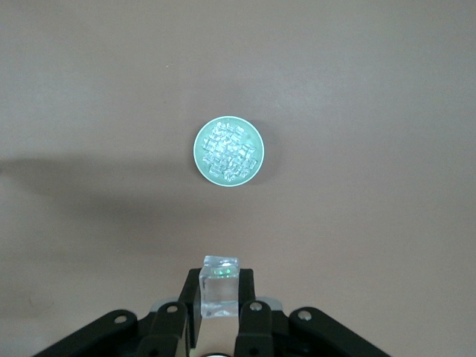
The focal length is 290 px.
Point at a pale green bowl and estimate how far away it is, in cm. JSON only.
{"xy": [253, 139], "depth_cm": 57.2}
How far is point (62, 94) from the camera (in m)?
0.587
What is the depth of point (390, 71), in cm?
56.2
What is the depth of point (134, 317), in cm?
11.1
